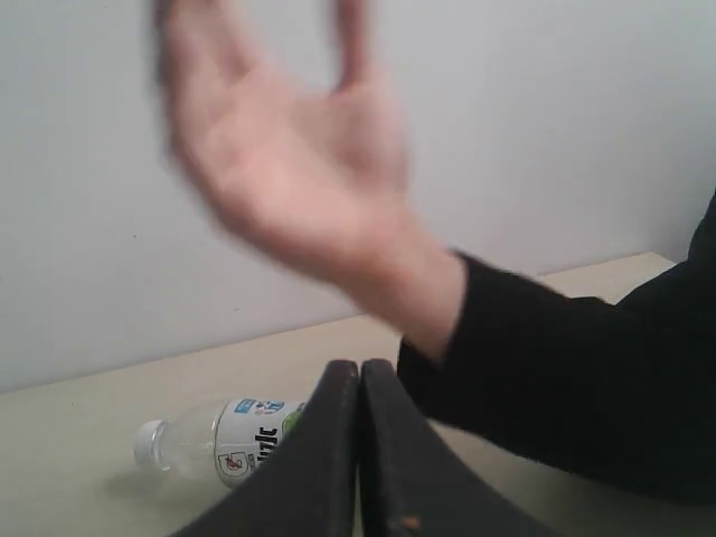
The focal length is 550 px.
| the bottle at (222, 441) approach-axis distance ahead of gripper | 9.4 inches |
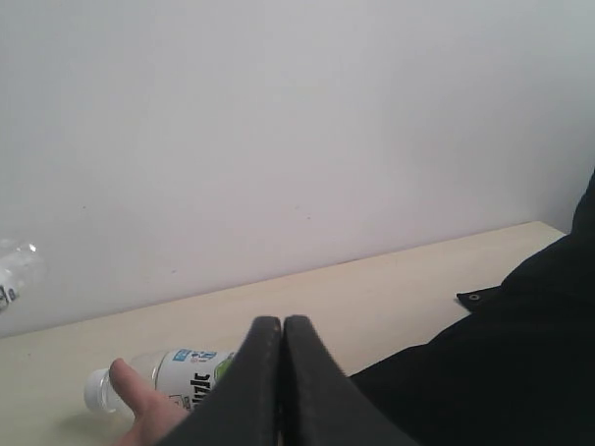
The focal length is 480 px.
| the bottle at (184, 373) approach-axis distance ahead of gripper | 9.7 inches |
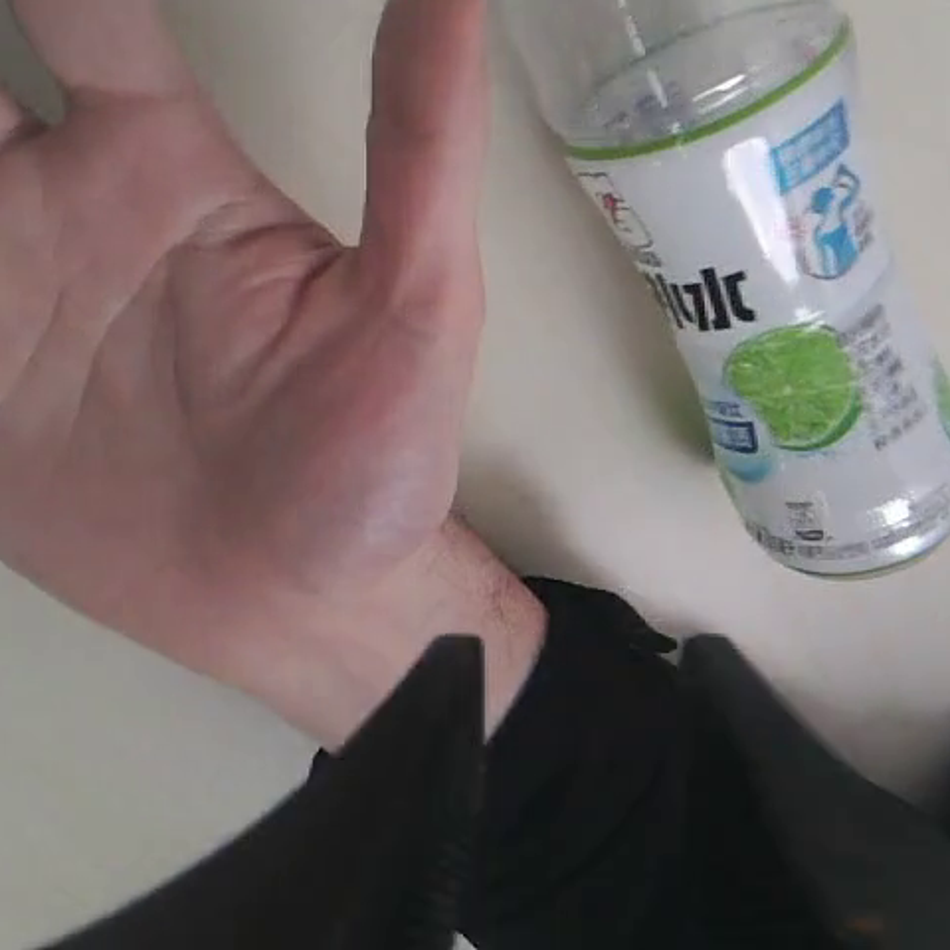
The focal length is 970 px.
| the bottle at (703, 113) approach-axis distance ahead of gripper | 4.2 inches |
